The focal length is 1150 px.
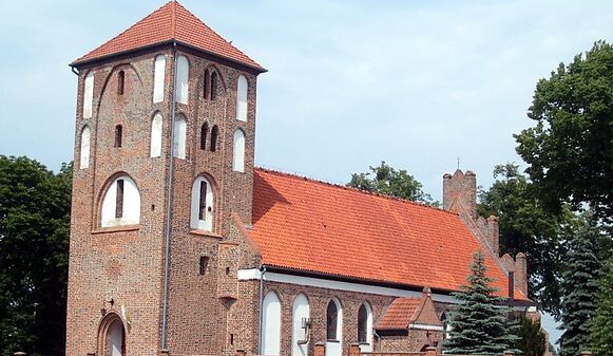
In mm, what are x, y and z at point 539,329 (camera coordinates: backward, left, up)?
(-40051, -8104, -5244)

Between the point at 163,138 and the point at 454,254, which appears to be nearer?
the point at 163,138

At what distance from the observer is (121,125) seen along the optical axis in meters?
35.8

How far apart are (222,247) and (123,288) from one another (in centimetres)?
330

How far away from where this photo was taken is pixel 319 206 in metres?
41.0

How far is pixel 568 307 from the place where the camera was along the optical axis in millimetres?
47230

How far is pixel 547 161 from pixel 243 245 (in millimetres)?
10736

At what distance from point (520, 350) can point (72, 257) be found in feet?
47.9

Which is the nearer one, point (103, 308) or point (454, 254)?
point (103, 308)

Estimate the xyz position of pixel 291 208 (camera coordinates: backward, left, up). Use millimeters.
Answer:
(-39462, 507, -1049)

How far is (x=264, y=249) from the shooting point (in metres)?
35.8

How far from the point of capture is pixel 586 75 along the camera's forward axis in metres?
36.5

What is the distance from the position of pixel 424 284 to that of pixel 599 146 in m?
8.32

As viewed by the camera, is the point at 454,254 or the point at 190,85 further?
the point at 454,254

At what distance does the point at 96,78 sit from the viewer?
1438 inches

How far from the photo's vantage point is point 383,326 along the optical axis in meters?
38.6

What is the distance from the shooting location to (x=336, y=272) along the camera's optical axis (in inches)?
1481

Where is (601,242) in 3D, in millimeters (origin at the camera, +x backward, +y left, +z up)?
(-47504, -12169, -2652)

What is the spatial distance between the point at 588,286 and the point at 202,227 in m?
18.6

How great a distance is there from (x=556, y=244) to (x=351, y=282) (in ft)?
71.0

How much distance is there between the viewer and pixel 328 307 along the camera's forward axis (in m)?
37.3
